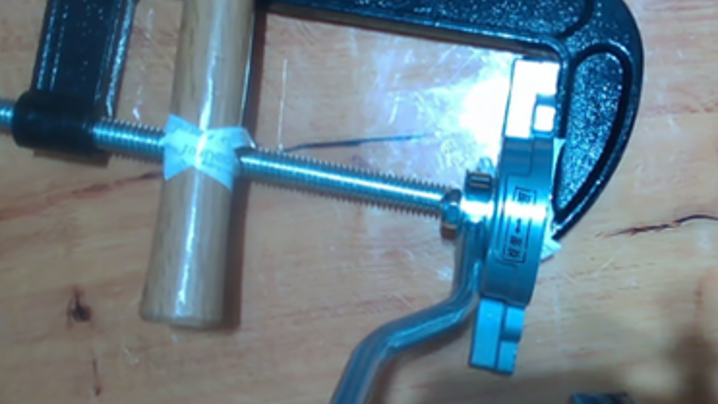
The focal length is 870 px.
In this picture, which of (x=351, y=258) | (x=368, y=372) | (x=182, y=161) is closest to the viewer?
(x=368, y=372)

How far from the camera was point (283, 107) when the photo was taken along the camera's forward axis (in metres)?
0.456

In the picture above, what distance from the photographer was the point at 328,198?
451mm

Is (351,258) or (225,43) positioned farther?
(351,258)

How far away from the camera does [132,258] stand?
0.463 meters

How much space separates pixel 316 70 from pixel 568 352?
193mm

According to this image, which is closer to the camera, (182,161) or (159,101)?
(182,161)

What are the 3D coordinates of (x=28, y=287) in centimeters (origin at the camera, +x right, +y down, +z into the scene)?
(-16.8, 4.4, 46.9)

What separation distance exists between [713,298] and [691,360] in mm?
33

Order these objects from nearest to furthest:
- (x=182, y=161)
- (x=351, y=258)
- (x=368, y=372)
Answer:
(x=368, y=372) → (x=182, y=161) → (x=351, y=258)

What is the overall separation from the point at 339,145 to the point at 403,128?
3.4 cm

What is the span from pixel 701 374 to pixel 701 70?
0.153 metres

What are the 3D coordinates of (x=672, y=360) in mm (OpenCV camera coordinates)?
(157, 80, 425)

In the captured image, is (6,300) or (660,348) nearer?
(660,348)

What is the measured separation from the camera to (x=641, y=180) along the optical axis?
1.408ft

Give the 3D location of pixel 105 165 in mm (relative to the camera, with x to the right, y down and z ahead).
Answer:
(-129, -19, 466)

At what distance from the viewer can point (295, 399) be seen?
450 millimetres

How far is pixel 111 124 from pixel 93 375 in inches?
5.07

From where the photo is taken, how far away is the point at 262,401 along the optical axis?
45.2 centimetres

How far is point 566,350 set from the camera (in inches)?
17.01

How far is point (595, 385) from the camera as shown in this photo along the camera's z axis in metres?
0.430

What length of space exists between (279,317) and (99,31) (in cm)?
16.8

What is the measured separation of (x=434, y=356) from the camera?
44.1 centimetres
